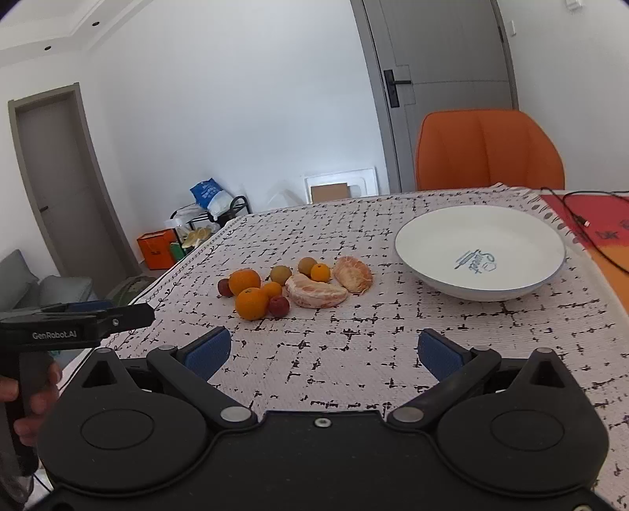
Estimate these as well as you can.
> how far away is the point at x=318, y=329 from the point at x=245, y=398
Give it in centimeters. No need to be exact.
10 cm
> what is distance of the point at x=229, y=404 to the camera
Give it in centimeters. No need to be exact.
6 cm
> Could you estimate how far the point at x=269, y=337 is from the camera (centimeters)? No need to be exact.
29 cm
> The point at x=205, y=109 and the point at x=445, y=93: which of them is farther from the lens?
the point at x=205, y=109
> Depth of the point at x=245, y=398 from the viewer (centimeters)? No need to be exact.
22 cm
> Please report the distance between the lens and the point at x=251, y=166. Give it in centimeters. No need to be exact.
194 cm
> How far is the point at x=251, y=166 away from the point at x=445, y=93 (centimeters)? No need to be exact.
136 cm
